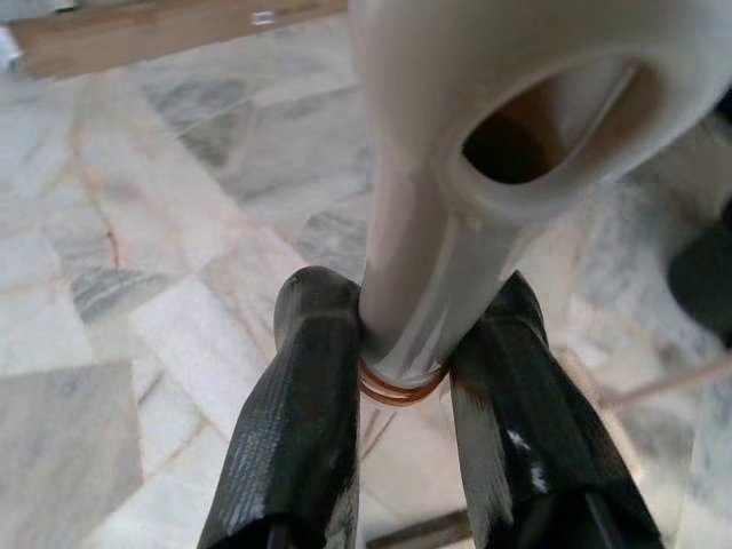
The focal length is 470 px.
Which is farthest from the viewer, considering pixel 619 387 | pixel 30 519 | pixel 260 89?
pixel 260 89

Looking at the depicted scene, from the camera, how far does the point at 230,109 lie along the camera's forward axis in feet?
3.427

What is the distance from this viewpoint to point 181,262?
87.4 centimetres

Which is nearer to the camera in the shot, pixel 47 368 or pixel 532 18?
pixel 532 18

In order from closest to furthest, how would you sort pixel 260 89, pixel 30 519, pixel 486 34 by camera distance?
pixel 486 34
pixel 30 519
pixel 260 89

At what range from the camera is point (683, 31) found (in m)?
0.071

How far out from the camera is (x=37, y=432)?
72.3cm

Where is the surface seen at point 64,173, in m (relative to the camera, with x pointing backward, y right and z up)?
(-0.918, -0.608, 0.197)

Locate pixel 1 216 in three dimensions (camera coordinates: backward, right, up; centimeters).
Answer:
(-86.7, -69.1, 10.5)

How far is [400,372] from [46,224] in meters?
1.004

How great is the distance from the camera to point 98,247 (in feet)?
2.844

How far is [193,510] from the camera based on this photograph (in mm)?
699

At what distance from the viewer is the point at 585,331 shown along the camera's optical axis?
3.009 ft

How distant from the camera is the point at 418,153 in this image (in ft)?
0.269

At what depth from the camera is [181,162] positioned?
37.99 inches

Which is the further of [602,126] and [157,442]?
[157,442]

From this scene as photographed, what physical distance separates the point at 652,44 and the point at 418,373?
0.065 m

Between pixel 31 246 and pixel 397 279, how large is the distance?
1.006 metres

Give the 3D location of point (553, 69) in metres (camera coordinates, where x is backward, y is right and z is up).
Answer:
(-0.072, 0.028, 0.032)

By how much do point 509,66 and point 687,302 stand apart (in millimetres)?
1094

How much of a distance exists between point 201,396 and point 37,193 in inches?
20.53

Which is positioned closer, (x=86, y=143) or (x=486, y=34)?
(x=486, y=34)

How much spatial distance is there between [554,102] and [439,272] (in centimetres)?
4.0
